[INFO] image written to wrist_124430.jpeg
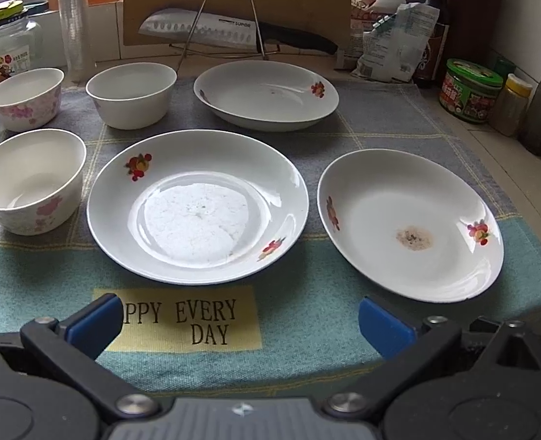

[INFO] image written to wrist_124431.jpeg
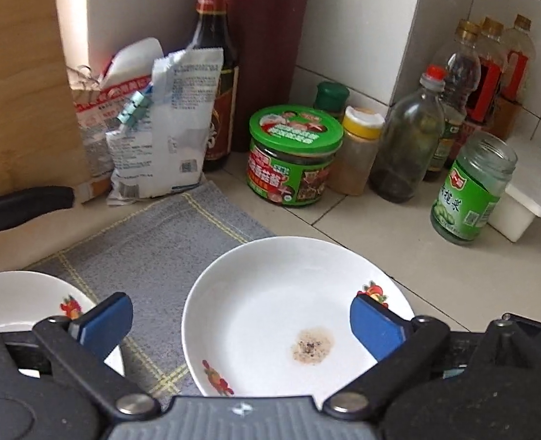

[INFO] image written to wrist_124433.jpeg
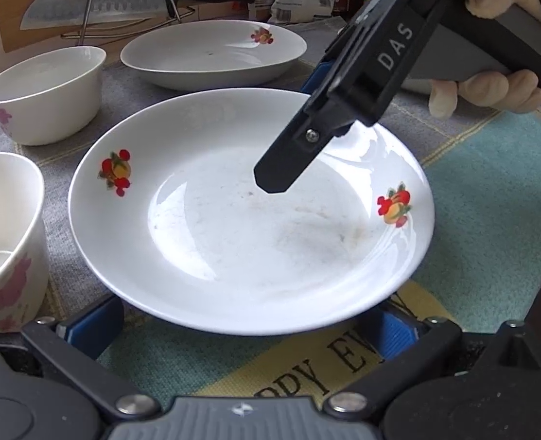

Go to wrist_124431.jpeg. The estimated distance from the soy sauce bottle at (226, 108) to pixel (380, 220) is 21.7 cm.
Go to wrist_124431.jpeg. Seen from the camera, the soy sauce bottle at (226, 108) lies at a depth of 37.9 cm.
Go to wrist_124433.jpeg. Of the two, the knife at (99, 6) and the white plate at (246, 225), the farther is the knife.
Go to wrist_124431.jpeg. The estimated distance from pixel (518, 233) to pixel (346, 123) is 28.5 cm.
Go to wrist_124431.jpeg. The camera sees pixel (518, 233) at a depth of 41.2 cm.
